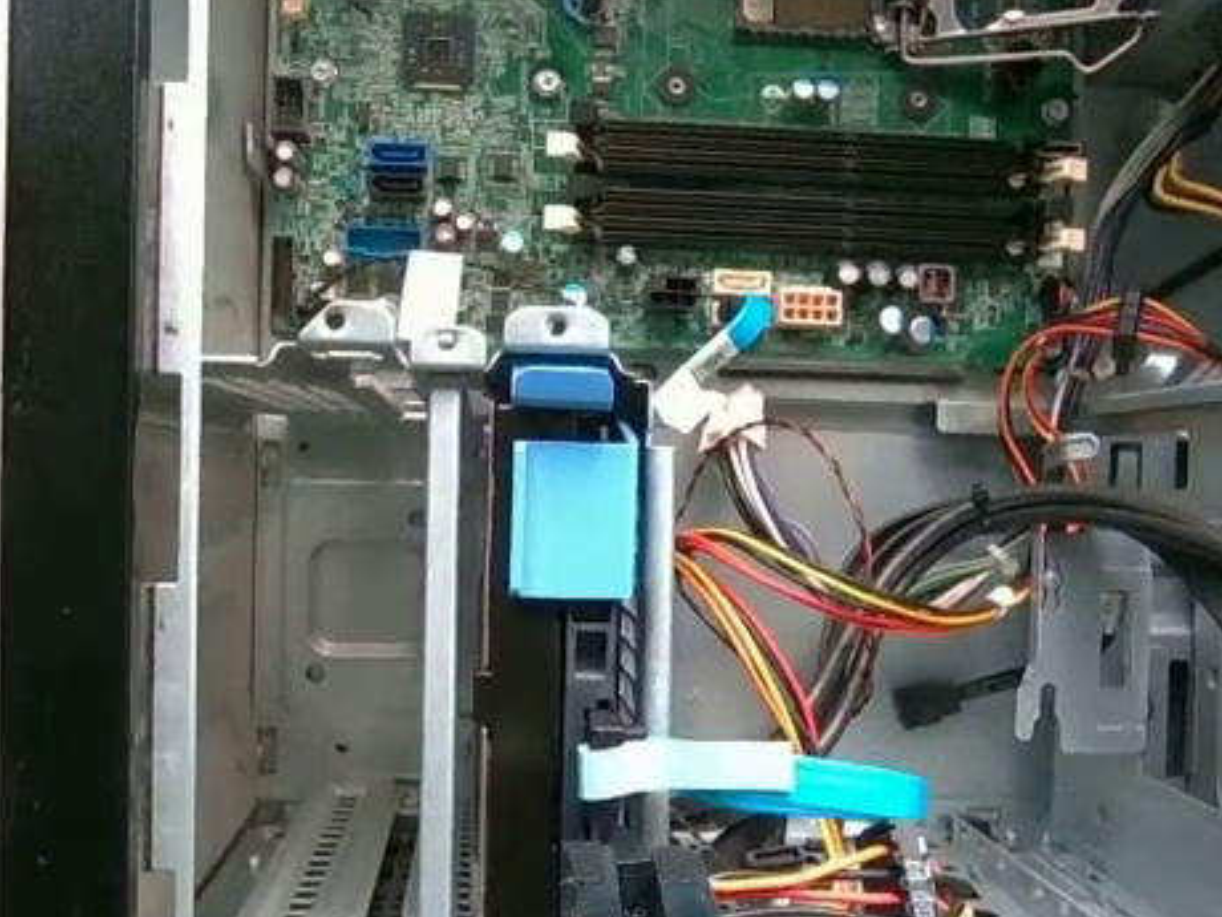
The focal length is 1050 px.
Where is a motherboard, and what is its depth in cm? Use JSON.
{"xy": [593, 67], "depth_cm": 31.1}
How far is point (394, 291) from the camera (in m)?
0.30
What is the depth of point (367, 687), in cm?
32.4
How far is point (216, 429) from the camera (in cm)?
27.0
